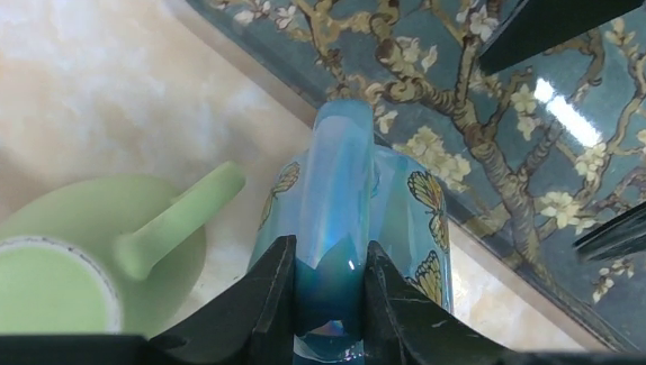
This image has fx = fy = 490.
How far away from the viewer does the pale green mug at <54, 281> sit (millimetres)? Maybe 161 mm.
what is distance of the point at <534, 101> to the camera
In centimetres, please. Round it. I'd say 26 cm.
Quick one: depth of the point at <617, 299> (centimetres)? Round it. The point at <617, 299> sits about 28 cm away.
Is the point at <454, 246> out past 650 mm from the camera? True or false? false
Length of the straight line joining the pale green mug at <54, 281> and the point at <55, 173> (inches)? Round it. ~5 in
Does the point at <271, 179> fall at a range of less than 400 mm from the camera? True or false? true
